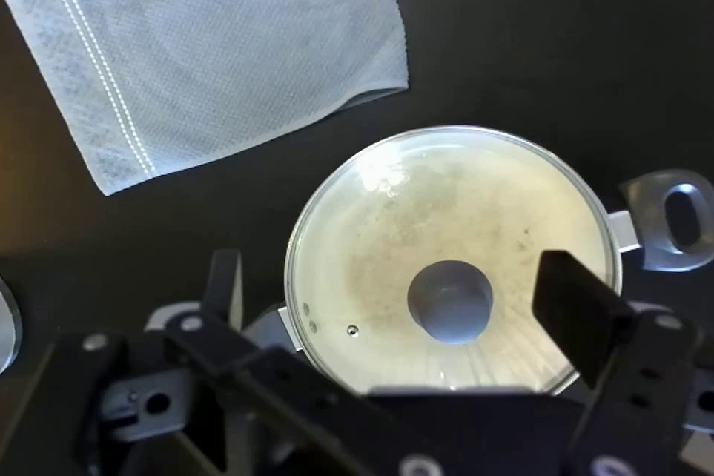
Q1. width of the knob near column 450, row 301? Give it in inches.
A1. 2.5

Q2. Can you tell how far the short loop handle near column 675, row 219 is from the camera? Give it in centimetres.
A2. 42.6

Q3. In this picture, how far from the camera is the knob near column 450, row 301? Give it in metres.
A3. 0.417

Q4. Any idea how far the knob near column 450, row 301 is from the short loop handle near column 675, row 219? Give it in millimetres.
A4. 189

